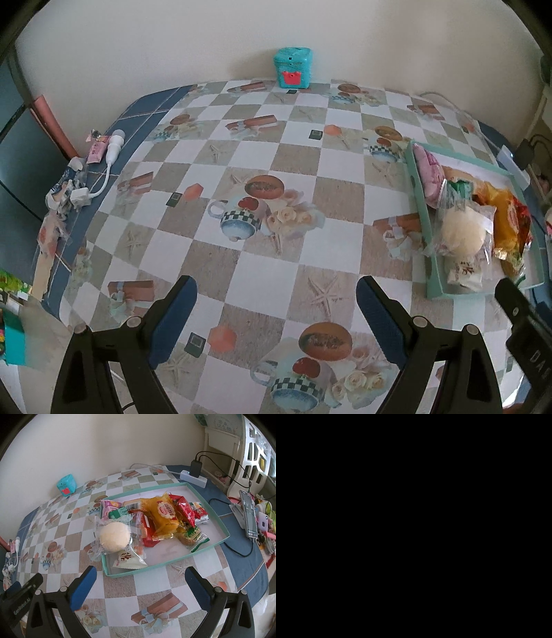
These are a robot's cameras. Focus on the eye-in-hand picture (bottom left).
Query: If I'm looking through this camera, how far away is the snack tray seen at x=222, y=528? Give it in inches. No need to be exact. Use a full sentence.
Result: The snack tray seen at x=222, y=528 appears at a camera distance of 8 in.
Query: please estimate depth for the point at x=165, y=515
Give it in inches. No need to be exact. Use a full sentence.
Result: The point at x=165, y=515 sits 8 in from the camera.
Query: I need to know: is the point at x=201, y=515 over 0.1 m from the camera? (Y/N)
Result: Y.
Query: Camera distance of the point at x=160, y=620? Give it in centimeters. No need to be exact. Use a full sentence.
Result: The camera sees the point at x=160, y=620 at a depth of 14 cm.
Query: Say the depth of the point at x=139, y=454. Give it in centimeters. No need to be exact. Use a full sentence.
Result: The range from the camera to the point at x=139, y=454 is 40 cm.
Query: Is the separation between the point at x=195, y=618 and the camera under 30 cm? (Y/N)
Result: Y.
